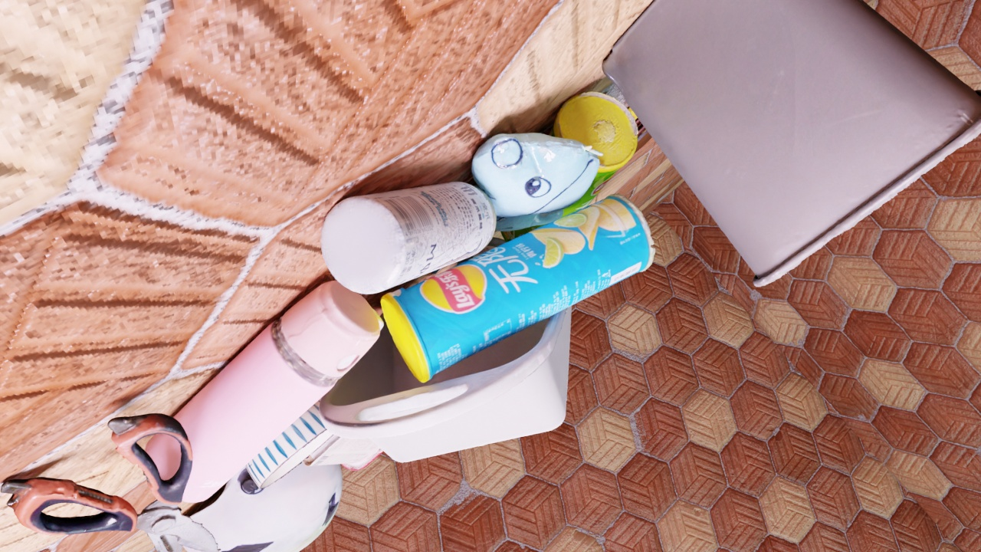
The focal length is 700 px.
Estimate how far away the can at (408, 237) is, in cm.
47.0
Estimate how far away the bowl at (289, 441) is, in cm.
77.7
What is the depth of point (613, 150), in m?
0.64
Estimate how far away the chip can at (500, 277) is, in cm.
55.2
